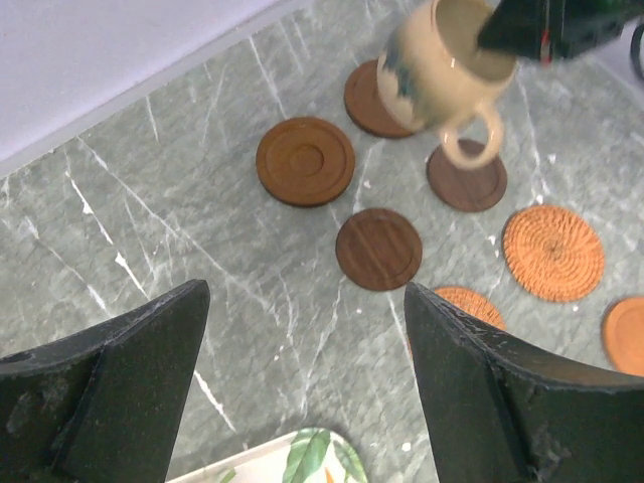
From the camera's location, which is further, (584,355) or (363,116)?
(363,116)

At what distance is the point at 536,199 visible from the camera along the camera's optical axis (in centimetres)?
43.9

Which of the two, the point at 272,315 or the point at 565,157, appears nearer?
the point at 272,315

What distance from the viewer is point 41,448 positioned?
64 millimetres

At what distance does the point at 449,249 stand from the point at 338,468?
0.786 ft

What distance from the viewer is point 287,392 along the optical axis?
0.372 meters

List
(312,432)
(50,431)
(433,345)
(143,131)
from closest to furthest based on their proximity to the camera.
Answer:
(50,431)
(433,345)
(312,432)
(143,131)

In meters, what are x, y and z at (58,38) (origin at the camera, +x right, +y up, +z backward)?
(-0.261, 0.205, -0.389)

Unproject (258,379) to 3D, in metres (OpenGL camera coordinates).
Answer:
(-0.060, -0.129, -0.375)

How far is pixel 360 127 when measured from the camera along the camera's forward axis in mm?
458

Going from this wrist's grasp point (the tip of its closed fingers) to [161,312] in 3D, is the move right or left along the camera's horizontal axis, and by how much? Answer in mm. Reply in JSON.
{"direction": "left", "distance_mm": 45}

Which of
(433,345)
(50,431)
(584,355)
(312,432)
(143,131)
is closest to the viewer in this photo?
(50,431)

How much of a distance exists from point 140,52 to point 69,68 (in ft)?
0.259

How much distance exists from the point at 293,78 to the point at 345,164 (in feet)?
0.452

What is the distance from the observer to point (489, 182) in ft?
1.434

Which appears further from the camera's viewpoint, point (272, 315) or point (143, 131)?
point (143, 131)

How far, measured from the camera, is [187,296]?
127mm

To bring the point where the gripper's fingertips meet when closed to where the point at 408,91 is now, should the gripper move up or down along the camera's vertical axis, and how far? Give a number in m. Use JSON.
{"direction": "up", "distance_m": 0.137}

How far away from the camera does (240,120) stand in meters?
0.463

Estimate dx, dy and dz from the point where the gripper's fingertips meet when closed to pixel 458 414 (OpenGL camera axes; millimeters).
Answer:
(30, -20, 61)

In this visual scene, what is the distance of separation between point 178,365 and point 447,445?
3.10 inches

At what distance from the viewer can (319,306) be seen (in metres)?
0.398

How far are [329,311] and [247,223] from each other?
0.420ft

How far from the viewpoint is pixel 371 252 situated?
410 millimetres

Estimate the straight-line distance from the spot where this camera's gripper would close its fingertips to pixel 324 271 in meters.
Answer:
0.260

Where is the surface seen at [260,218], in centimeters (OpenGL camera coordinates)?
(-6.5, 2.7, -42.5)

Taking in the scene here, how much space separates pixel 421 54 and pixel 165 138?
0.304m
